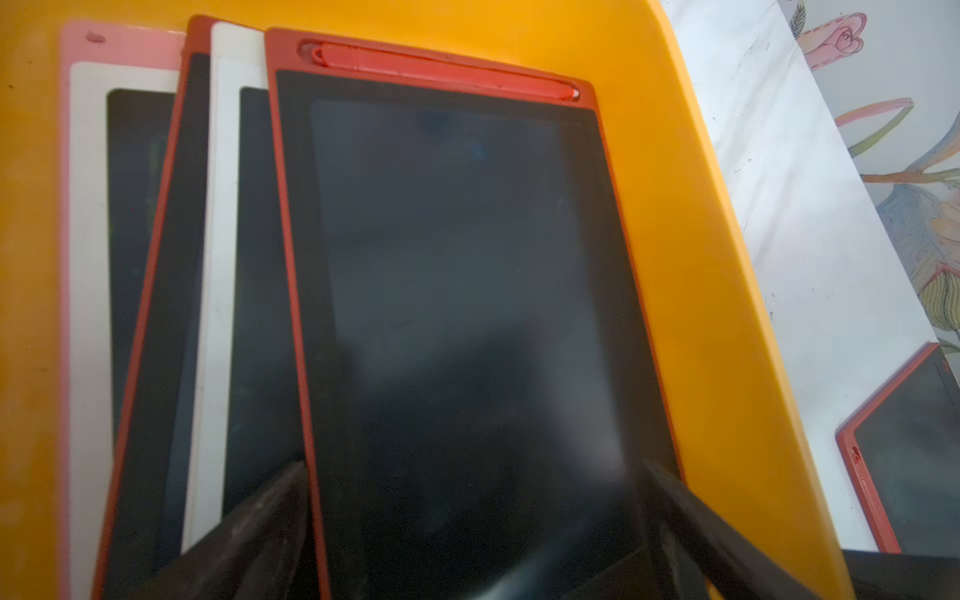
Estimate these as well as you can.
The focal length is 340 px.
To face the top writing tablet head-on, the arm should shift in its camera frame up.
Along the gripper's pointing direction, the top writing tablet lies ahead of the fingertips by 45 mm.
